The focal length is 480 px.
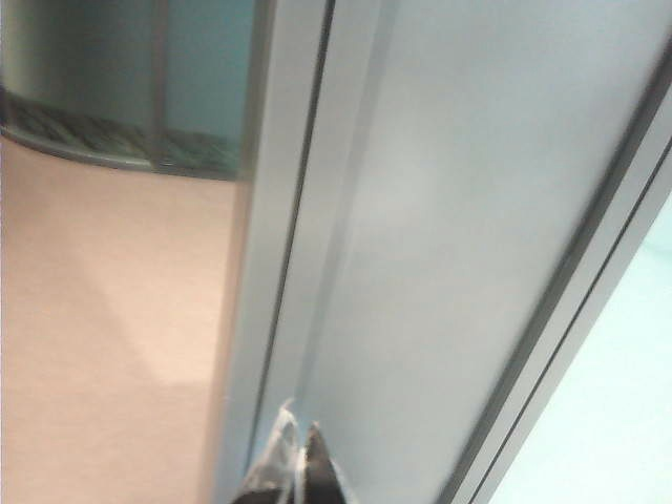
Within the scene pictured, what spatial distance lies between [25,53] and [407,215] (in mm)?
2976

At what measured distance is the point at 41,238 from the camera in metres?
1.984

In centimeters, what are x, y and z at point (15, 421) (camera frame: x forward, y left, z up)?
(124.8, 86.4, -44.1)

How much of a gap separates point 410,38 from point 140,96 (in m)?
2.807

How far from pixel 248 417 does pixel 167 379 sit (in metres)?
1.266

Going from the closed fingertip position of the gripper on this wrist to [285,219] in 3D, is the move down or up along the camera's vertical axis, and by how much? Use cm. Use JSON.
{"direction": "up", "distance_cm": 5.8}

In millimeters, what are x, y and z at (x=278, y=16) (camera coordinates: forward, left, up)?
(243, 34, 120)

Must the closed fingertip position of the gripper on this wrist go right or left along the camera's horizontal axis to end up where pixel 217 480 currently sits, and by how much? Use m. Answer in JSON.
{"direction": "left", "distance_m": 0.095}

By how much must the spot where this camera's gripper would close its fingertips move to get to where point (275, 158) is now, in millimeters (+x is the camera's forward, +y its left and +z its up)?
(179, 31, 93)

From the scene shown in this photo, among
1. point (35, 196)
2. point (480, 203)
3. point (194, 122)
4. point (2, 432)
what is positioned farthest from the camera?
point (194, 122)

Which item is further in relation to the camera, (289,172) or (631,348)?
(631,348)

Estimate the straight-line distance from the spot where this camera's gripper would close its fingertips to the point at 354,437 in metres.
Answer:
0.360

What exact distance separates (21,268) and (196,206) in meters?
0.961

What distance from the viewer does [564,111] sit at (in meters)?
0.324

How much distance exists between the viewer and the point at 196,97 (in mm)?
2776

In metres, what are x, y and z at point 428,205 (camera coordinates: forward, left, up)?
(0.329, -0.058, 0.033)

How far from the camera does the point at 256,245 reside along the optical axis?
29.4 centimetres

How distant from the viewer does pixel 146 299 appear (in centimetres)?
181.7

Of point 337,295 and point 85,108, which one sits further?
point 85,108

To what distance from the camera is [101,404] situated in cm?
136.8

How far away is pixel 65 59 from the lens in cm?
254.5

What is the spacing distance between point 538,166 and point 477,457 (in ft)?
0.990

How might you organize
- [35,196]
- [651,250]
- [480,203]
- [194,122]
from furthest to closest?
[194,122]
[35,196]
[651,250]
[480,203]

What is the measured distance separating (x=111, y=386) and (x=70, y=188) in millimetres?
1411

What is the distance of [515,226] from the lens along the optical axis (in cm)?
36.1

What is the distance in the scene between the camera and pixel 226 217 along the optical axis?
2568mm

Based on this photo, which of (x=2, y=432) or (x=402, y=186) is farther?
(x=2, y=432)
